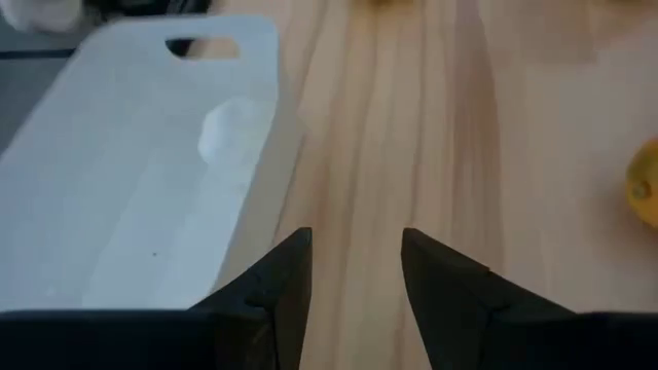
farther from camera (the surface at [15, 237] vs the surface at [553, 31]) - The surface at [553, 31]
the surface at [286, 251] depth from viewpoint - 0.09 metres
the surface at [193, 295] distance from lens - 0.21 metres
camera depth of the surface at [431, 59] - 0.26 metres
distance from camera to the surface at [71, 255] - 0.21 metres
